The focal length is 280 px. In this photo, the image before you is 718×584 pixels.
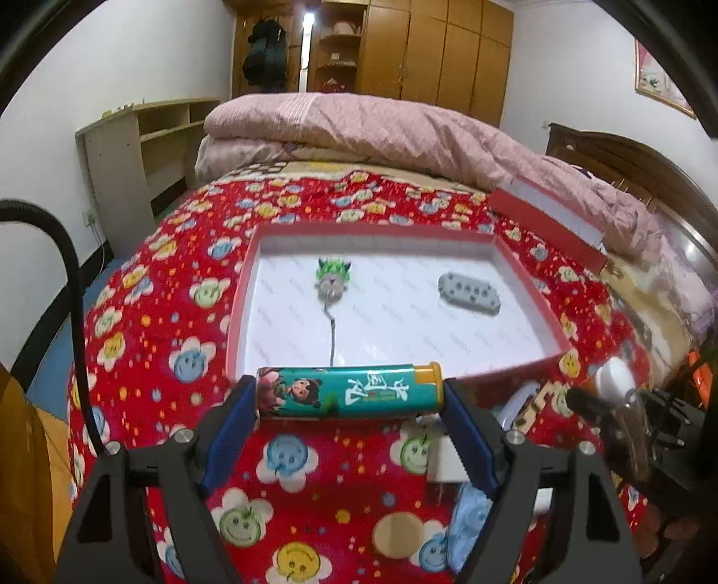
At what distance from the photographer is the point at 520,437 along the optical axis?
68 millimetres

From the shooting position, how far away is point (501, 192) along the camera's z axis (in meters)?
0.45

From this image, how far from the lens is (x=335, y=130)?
24.62 inches

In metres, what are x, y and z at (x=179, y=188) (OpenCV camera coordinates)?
(-1.305, -0.917, 1.701)

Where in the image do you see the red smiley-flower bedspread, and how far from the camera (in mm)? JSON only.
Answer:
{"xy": [148, 288], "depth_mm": 218}

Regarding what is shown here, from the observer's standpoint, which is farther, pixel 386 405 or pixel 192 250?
pixel 192 250

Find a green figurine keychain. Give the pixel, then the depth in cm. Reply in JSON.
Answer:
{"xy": [333, 279], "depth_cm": 23.2}

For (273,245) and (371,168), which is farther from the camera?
(371,168)

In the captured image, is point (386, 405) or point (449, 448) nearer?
point (386, 405)

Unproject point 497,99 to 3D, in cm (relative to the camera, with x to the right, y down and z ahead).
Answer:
(164.5, -227.0, 204.0)

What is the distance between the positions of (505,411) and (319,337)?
6.07 inches

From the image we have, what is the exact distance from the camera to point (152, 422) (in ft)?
0.47

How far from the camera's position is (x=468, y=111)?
85.97 inches

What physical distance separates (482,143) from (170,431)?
96.4 centimetres

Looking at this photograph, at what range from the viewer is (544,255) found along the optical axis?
0.35 metres

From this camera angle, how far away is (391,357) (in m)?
0.20

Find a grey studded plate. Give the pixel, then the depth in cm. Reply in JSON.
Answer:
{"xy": [469, 297], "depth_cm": 25.1}

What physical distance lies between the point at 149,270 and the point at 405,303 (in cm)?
27.0

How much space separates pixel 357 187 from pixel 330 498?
459 mm

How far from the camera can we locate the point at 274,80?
2.05 meters
